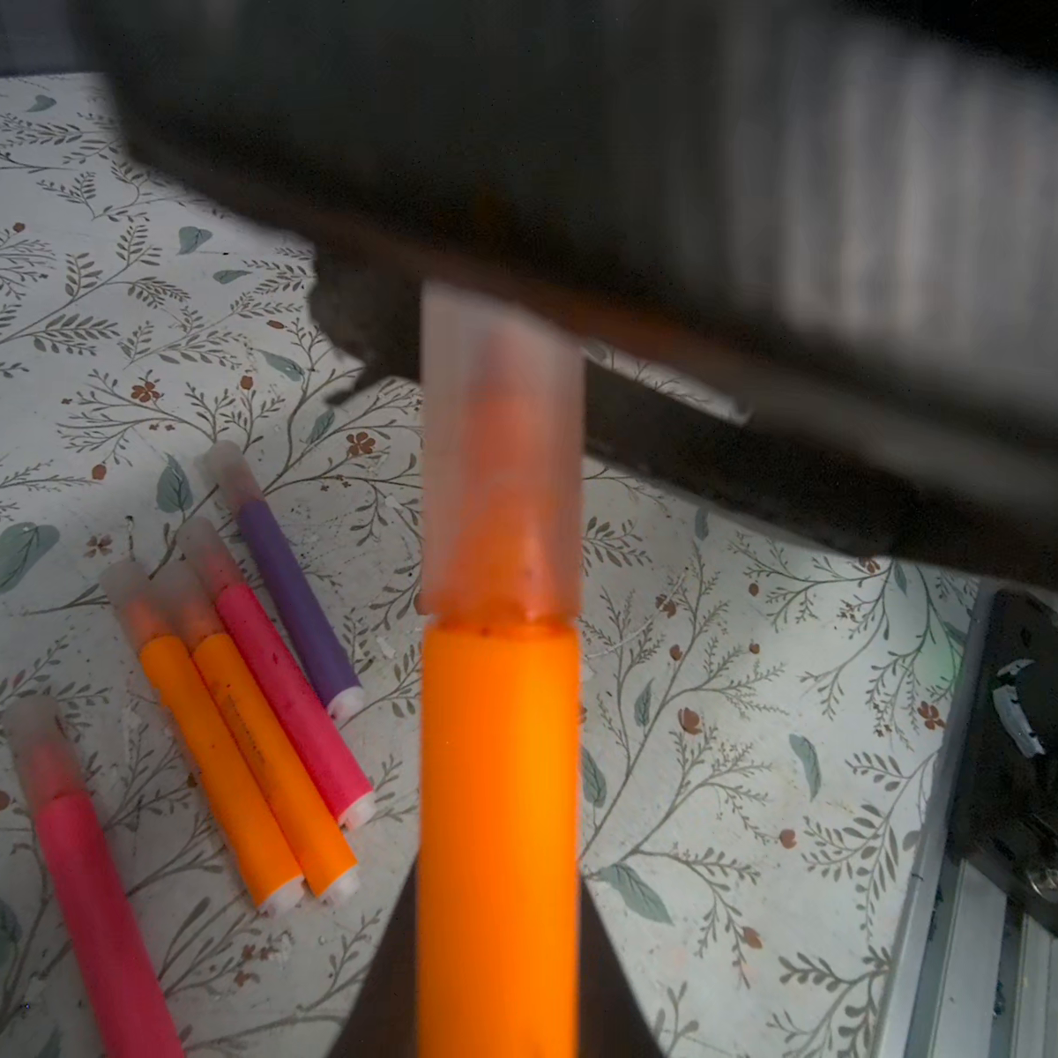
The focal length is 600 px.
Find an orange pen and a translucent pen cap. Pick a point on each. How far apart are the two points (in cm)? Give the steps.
Orange pen: pixel (257, 843), depth: about 18.9 cm
Translucent pen cap: pixel (45, 758), depth: about 18.5 cm
Difference across the image: about 7.0 cm
Depth difference = 18.9 - 18.5 = 0.4 cm
Total distance = sqrt(difference across the image^2 + depth difference^2) = sqrt(7.0^2 + 0.4^2) = 7.0 cm
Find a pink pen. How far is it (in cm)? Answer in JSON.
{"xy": [133, 1019], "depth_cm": 15.9}
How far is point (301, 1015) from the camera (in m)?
0.179
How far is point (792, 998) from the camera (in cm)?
21.7
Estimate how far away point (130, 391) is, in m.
0.291
